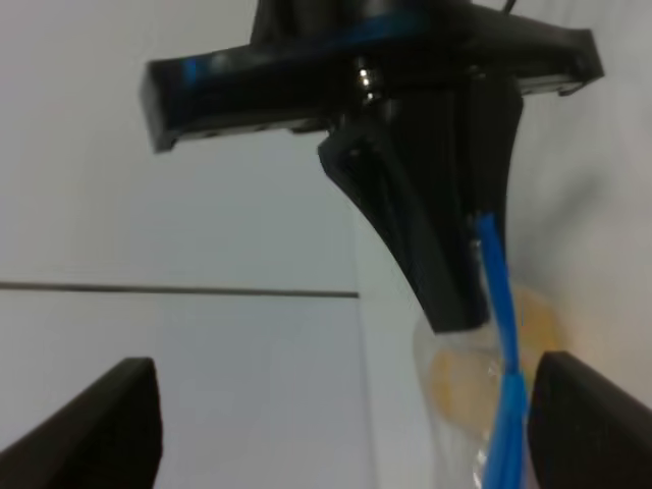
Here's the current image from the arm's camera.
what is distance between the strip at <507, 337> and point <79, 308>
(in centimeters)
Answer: About 48.6 cm
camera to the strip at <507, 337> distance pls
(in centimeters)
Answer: About 22.0 cm
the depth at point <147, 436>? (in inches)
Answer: About 4.5 in
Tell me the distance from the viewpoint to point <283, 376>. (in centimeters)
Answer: About 61.2 cm
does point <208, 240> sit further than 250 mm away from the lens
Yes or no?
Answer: Yes
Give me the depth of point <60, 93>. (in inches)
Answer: About 24.0 in
